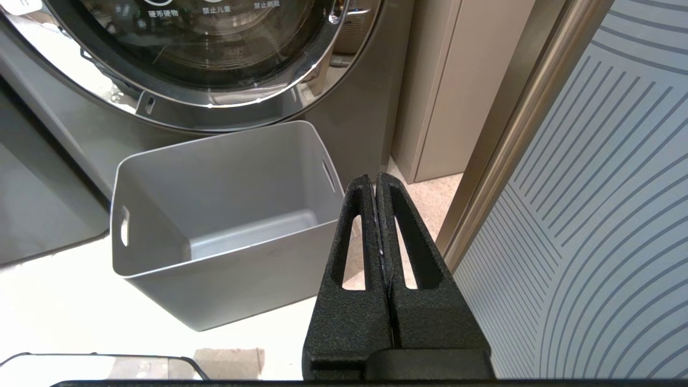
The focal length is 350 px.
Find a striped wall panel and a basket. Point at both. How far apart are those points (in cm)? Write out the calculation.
Striped wall panel: pixel (591, 226), depth ~ 31.1 cm
Basket: pixel (214, 291), depth ~ 58.6 cm
Difference in the image plane ~ 46.6 cm
Depth difference = 58.6 - 31.1 = 27.5 cm
Straight-line distance = sqrt(difference in the image plane**2 + depth difference**2) = sqrt(46.6**2 + 27.5**2) = 54.1 cm
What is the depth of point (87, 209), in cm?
76.6
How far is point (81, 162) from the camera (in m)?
0.655
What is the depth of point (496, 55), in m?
0.681
